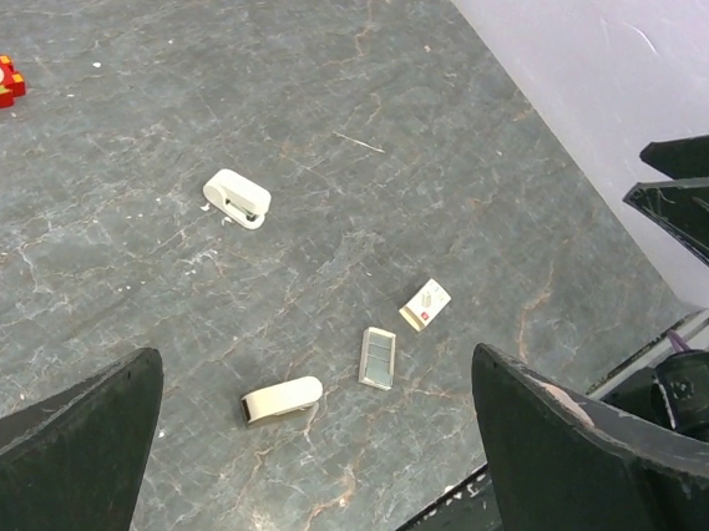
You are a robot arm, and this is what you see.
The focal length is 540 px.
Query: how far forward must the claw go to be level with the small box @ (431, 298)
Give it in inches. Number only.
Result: 10.8
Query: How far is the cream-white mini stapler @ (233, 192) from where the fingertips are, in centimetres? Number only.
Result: 39.7
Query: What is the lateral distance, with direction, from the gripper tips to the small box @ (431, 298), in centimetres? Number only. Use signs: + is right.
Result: +12.2
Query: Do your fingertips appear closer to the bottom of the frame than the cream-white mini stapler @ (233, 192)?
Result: yes
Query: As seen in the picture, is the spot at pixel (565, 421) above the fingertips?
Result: no
